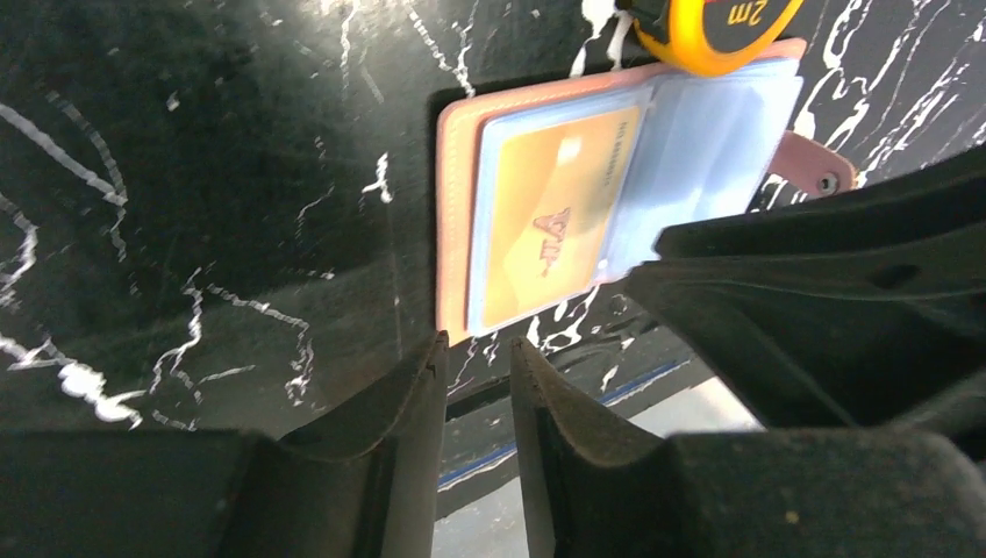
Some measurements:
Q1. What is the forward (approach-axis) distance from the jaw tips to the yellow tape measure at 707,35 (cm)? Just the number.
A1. 6.3

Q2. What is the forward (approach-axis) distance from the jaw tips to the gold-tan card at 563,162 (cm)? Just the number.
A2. 5.2

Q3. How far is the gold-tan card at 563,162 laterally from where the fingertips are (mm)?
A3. right by 28

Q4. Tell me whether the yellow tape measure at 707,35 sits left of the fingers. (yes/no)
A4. No.

